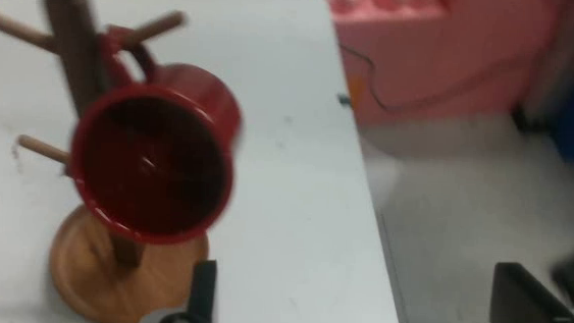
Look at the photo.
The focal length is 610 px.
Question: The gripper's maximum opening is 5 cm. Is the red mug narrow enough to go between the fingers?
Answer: No.

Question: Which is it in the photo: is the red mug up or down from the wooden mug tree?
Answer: up

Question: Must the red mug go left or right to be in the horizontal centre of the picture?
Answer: right

